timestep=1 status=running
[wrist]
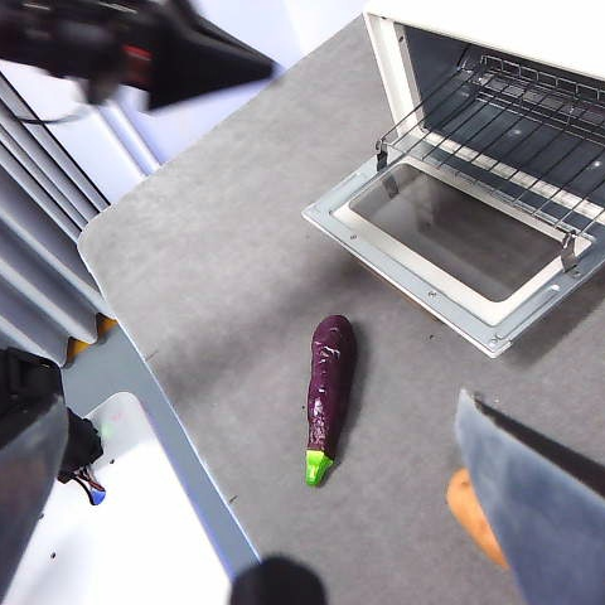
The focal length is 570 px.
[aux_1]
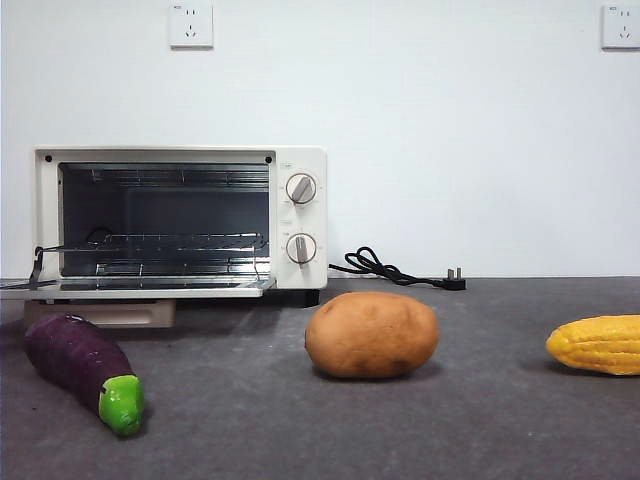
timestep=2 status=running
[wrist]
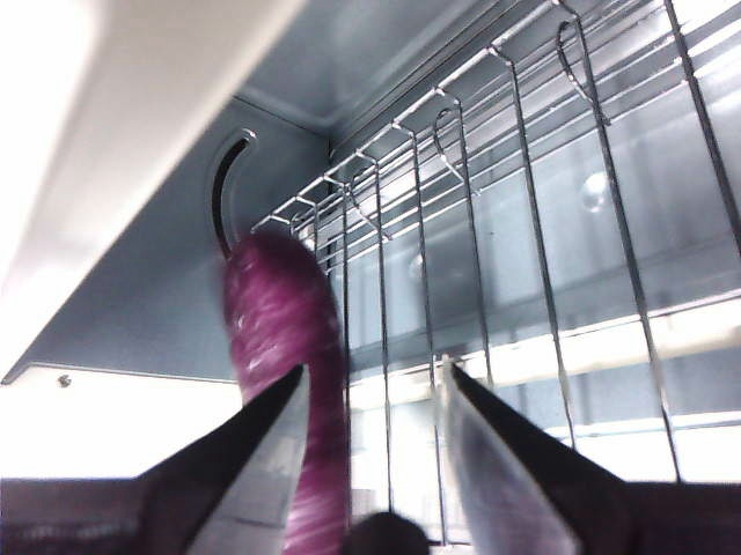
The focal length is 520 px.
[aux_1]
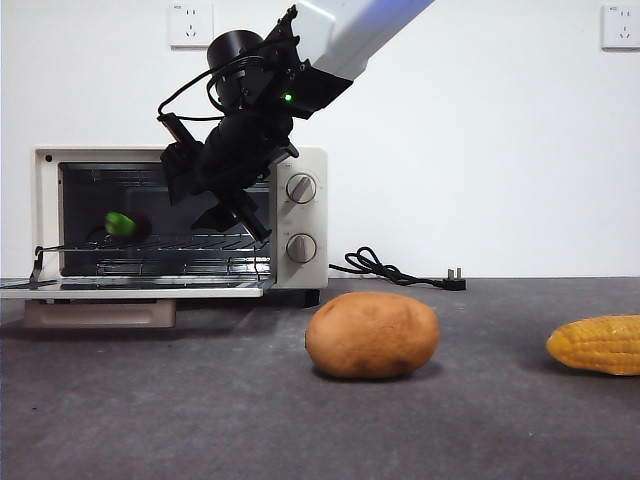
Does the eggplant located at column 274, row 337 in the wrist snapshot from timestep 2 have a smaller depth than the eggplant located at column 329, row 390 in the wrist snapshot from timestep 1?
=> Yes
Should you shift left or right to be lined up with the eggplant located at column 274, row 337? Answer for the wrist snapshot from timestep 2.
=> Left
